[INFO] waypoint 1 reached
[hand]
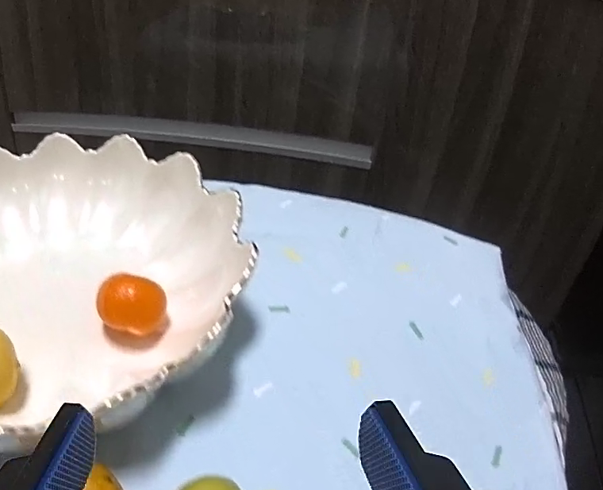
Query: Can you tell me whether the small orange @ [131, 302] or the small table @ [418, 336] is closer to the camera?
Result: small orange
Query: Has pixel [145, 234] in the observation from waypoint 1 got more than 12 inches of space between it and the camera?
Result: yes
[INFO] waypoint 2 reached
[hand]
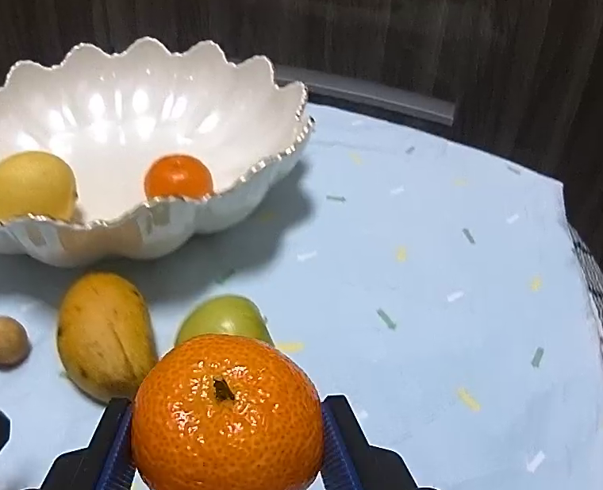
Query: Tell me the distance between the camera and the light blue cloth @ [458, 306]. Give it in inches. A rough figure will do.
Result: 11
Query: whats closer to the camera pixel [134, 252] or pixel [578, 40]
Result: pixel [134, 252]
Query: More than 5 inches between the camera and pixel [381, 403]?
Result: yes
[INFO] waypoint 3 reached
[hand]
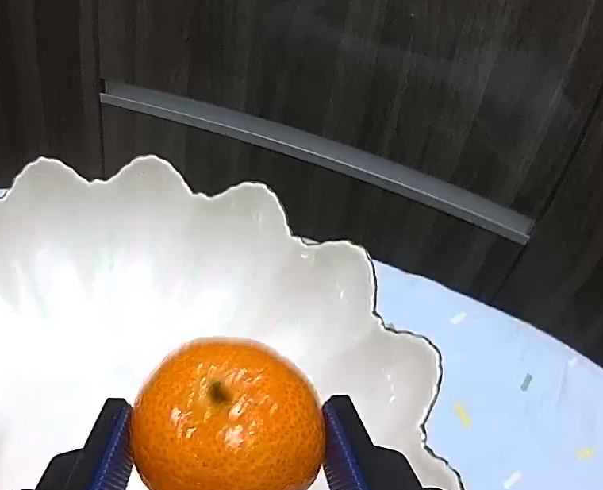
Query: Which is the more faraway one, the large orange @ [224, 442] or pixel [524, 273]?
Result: pixel [524, 273]
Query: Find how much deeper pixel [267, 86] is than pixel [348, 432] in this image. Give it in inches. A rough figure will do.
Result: 17
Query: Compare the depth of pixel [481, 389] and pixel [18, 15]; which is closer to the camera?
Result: pixel [481, 389]
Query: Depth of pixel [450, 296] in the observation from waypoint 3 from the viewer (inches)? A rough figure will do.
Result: 13
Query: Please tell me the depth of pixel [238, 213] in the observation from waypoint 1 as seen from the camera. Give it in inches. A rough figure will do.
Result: 13
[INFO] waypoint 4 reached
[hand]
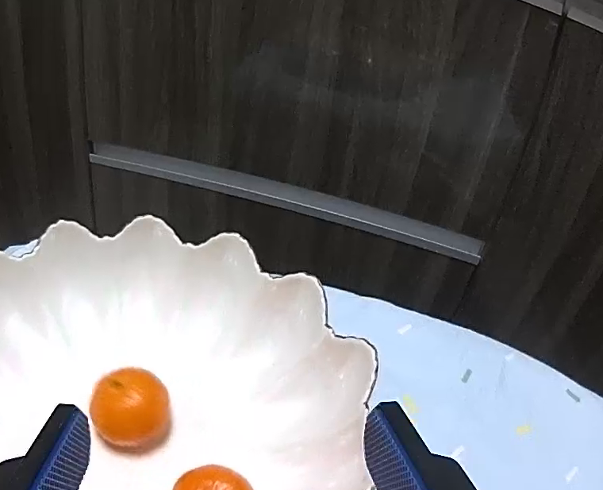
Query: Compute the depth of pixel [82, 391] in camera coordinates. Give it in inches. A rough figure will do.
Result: 11
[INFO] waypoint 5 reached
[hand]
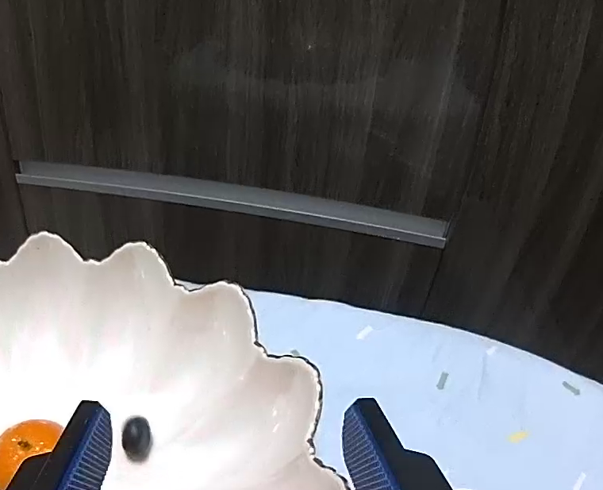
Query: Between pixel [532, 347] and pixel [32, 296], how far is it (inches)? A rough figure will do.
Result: 26
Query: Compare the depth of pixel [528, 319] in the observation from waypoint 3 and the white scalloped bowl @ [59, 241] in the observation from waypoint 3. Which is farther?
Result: pixel [528, 319] in the observation from waypoint 3
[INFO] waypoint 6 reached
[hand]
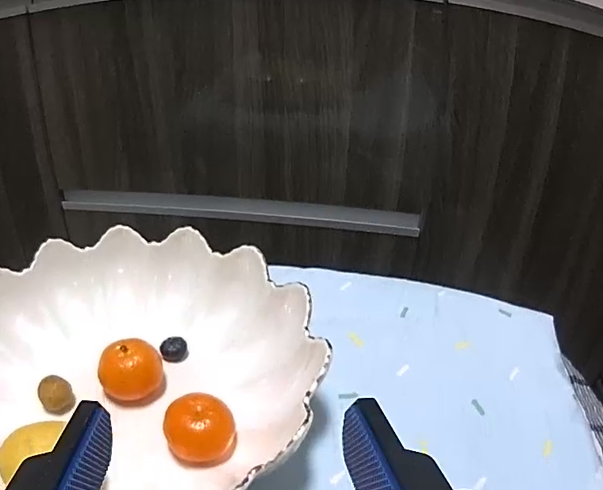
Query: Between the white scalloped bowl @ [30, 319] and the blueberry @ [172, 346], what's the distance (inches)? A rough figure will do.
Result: 5
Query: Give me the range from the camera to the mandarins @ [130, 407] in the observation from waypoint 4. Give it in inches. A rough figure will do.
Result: 9
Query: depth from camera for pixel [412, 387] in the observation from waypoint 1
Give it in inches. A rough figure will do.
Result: 12
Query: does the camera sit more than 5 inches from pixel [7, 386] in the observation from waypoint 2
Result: yes
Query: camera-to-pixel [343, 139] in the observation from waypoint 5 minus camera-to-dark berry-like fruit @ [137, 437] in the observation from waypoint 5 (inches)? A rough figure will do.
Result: 12
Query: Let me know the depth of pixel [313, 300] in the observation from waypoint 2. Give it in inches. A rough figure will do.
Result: 11
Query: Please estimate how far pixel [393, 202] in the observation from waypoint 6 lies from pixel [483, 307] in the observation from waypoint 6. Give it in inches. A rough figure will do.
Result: 12
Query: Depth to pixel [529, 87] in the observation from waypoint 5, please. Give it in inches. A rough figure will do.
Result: 18
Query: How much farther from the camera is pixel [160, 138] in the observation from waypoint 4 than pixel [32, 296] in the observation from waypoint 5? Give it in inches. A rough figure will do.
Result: 15
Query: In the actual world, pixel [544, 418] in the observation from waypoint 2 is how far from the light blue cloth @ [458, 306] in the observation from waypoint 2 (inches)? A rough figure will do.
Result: 3
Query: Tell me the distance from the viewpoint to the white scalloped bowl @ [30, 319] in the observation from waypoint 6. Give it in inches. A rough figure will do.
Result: 14
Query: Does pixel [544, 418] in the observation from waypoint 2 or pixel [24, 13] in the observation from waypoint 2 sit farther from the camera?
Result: pixel [24, 13] in the observation from waypoint 2
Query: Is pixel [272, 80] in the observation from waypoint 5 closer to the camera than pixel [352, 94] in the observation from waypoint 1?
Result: yes
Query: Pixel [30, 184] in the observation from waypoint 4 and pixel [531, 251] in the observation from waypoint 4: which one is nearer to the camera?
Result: pixel [531, 251] in the observation from waypoint 4
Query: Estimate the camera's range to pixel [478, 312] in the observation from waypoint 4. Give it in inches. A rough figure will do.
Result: 27
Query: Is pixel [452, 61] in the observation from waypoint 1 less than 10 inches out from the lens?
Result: no
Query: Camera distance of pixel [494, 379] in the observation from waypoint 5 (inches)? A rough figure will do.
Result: 12
